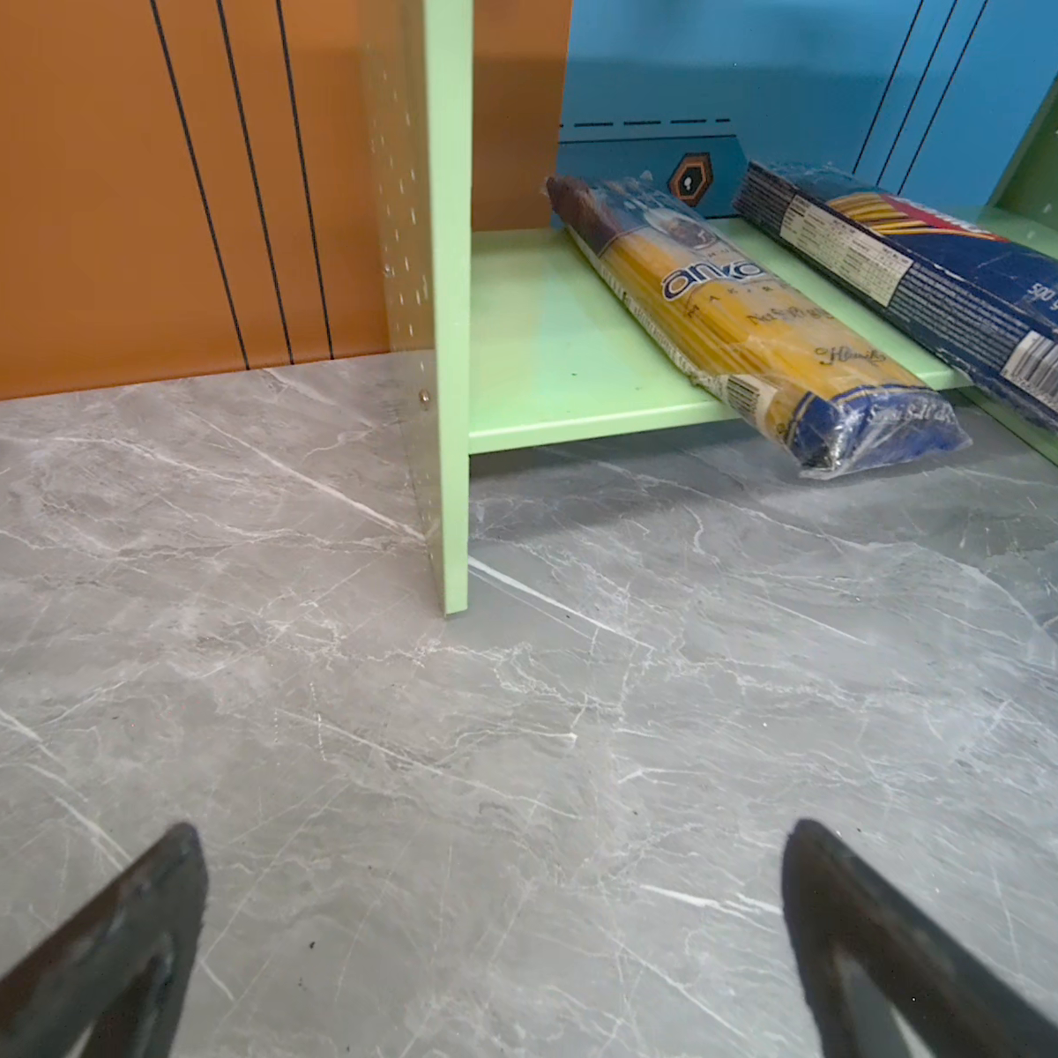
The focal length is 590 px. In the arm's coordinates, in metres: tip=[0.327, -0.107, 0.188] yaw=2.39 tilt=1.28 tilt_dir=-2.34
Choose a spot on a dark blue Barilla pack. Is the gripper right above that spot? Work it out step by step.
Dark blue Barilla pack: pixel (981, 302)
Spot straight below the gripper: (462, 1046)
Error right in the image ≈ 0.237 m
Error up in the image ≈ 0.238 m
Image right, in the arm's axes = (cos(yaw), sin(yaw)) = (cos(2.39), sin(2.39)) = (-0.731, 0.683)
Image up, in the arm's axes = (-sin(yaw), cos(yaw)) = (-0.683, -0.731)
Move = error right × image right + error up × image up = 0.237 × (-0.731, 0.683) + 0.238 × (-0.683, -0.731) = (-0.336, -0.012) m
Goal = tip + move = (0.327, -0.107) + (-0.336, -0.012) = (-0.009, -0.119) m
Distance to move = √((-0.336)² + (-0.012)²) = 0.336 m
Lined up (within 0.02 m)? 0.336 ≥ 0.02, so no
